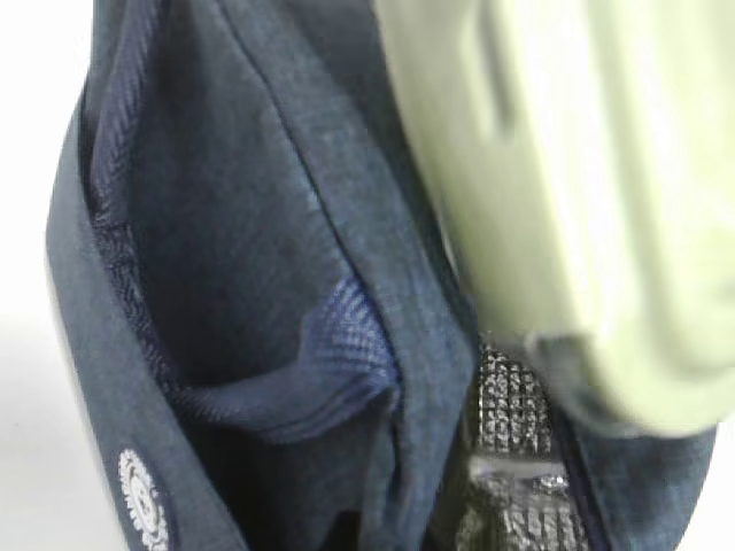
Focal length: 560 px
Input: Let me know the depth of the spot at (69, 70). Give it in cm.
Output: 34.0
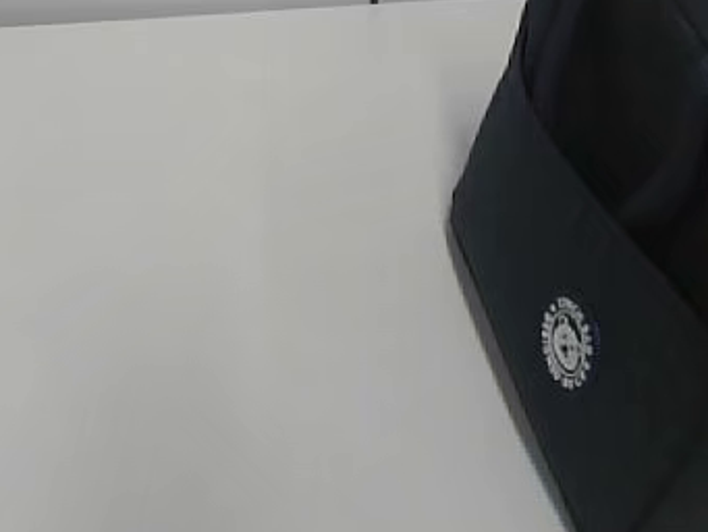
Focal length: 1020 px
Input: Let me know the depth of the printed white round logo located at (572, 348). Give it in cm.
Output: 39.3
